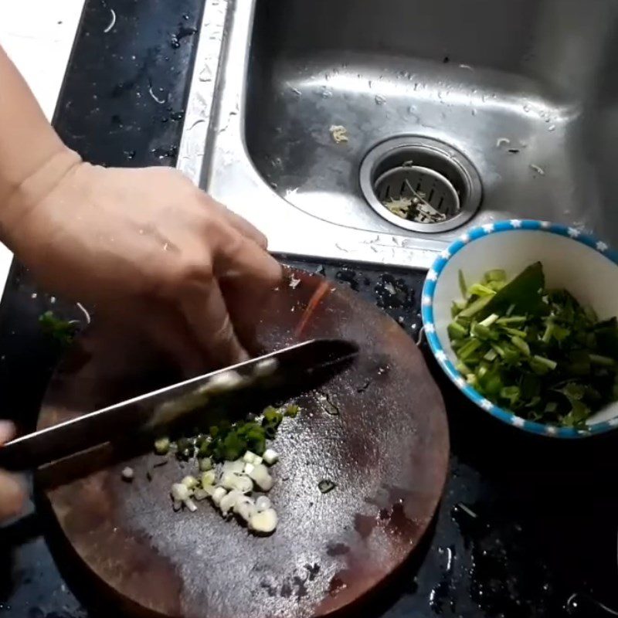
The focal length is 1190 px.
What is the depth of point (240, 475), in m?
0.750
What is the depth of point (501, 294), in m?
0.820
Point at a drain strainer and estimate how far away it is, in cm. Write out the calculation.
Location: (421, 185)
Edge pixels: (361, 168), (480, 202)
Span in pixels = √((480 - 361)² + (202 - 168)²) = 124 px
Physical span ≈ 11.2 cm
Depth = focal length · physical span / span in pixels = 1190 · 11.2 / 124 = 107.5 cm
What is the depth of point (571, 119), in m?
1.101
